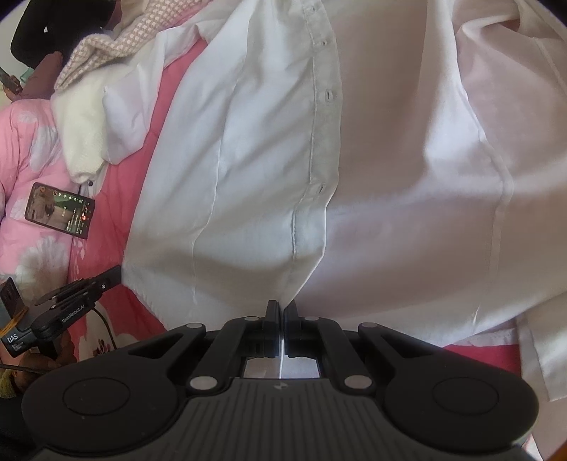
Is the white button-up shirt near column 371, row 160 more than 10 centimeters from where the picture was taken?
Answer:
yes
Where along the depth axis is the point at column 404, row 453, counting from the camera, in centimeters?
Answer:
3.2
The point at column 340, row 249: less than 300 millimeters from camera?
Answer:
yes
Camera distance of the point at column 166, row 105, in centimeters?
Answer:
28.2
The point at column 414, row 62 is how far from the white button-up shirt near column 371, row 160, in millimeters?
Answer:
87
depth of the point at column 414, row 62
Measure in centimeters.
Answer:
14.2
